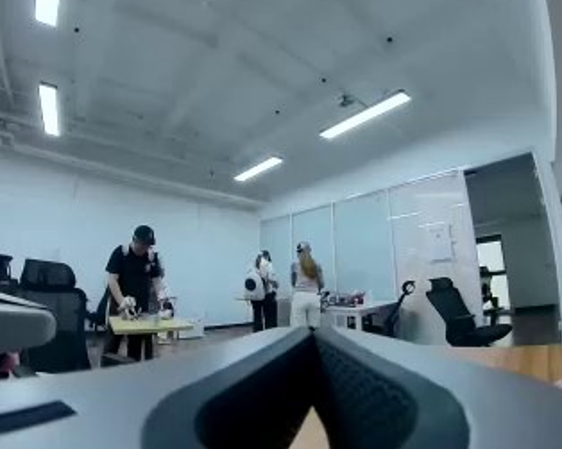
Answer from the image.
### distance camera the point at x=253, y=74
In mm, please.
3344 mm.

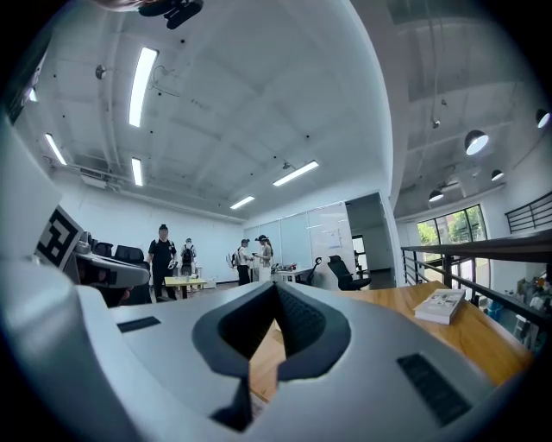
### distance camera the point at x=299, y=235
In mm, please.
3848 mm.

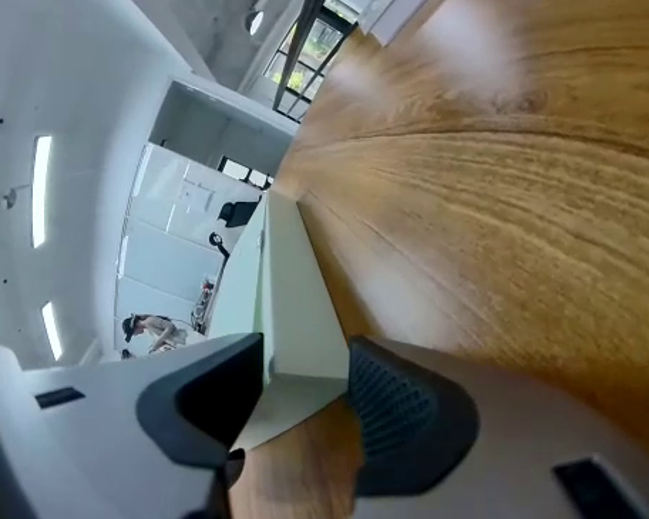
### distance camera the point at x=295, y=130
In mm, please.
2496 mm.

